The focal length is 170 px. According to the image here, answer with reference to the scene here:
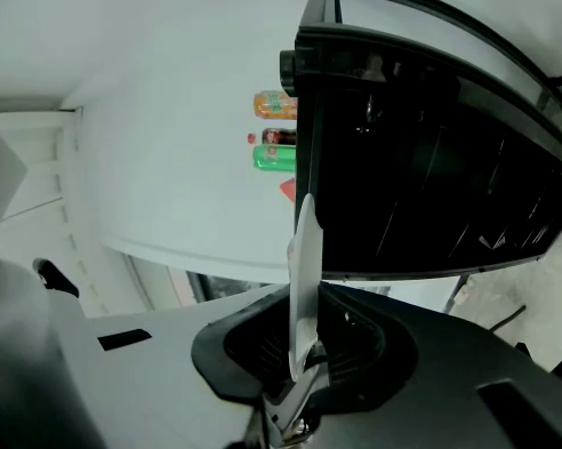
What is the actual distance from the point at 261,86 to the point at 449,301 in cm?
148.4

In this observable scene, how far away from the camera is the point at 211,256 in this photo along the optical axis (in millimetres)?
850

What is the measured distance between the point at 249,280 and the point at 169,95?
86.6 centimetres

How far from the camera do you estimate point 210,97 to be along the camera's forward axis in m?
0.485

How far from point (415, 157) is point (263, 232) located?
585mm

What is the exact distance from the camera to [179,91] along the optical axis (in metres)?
0.492

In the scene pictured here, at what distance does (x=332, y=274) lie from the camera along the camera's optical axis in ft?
1.132

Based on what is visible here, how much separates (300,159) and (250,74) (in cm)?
45.5

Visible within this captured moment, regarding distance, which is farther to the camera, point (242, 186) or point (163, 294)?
point (163, 294)

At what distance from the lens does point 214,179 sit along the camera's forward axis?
0.620 meters

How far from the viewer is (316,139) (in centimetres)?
19.4

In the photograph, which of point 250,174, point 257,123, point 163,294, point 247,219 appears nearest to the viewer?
point 257,123

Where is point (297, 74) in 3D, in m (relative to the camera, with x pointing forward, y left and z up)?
(0.130, -0.011, 0.143)

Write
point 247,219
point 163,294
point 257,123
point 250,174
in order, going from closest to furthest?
point 257,123 < point 250,174 < point 247,219 < point 163,294

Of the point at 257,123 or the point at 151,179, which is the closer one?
the point at 257,123

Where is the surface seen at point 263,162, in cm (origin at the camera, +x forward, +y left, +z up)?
(37.7, 4.2, 13.8)

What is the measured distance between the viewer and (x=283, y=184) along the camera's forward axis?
50.0 centimetres

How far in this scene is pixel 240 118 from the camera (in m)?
0.500

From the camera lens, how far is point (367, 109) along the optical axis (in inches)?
7.28

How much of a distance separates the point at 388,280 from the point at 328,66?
0.405 meters

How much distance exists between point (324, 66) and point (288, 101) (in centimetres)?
21.7

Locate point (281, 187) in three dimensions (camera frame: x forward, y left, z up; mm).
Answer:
(510, -1, 109)

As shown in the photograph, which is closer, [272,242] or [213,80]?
[213,80]
